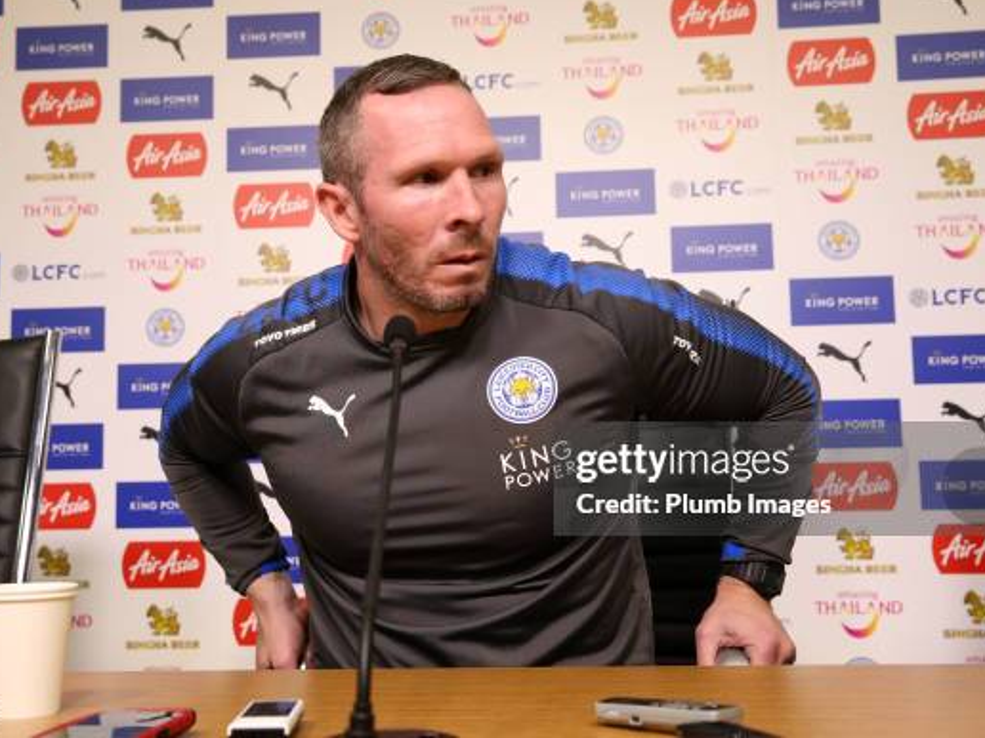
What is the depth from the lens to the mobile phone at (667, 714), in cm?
79.0
